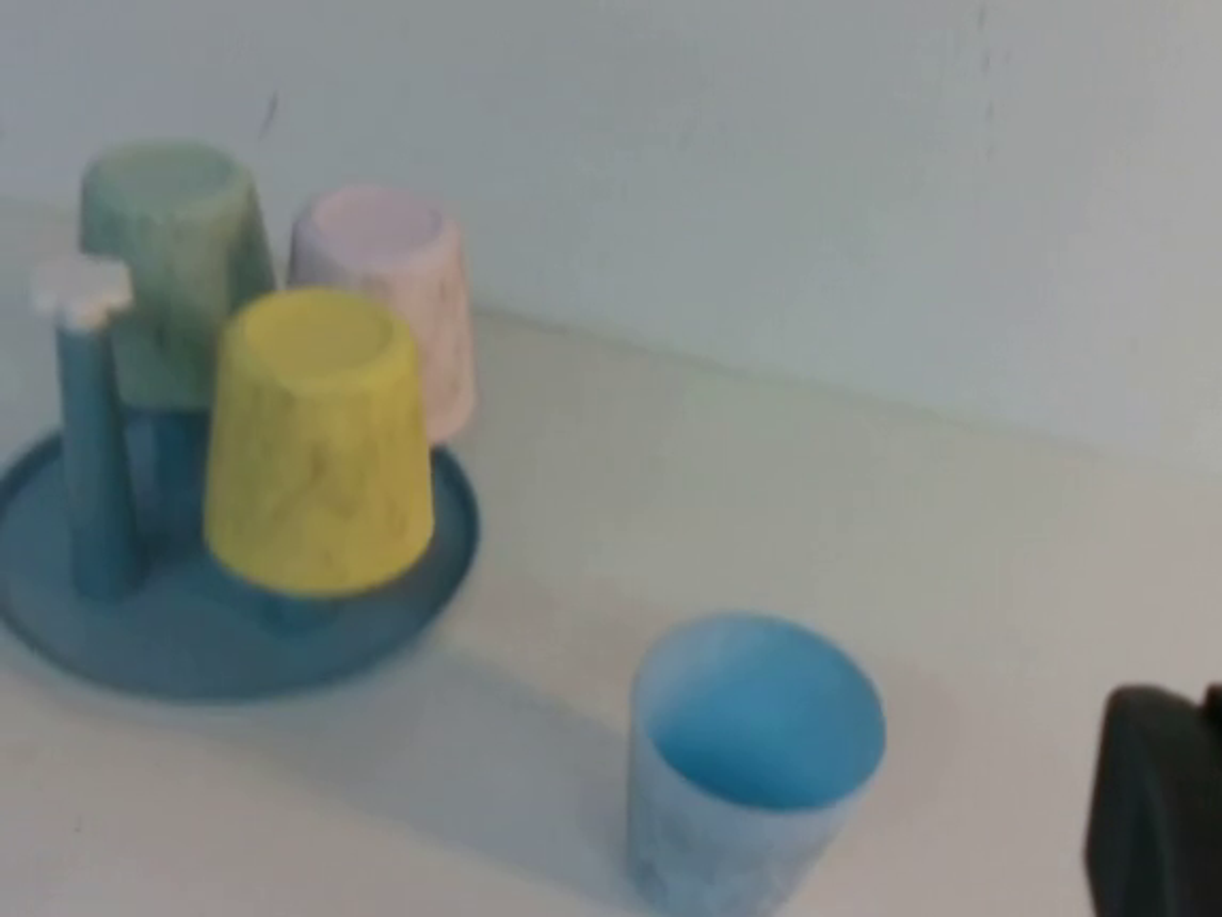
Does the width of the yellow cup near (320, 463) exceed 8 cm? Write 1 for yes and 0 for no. 0
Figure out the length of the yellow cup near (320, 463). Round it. Approximately 10 cm.
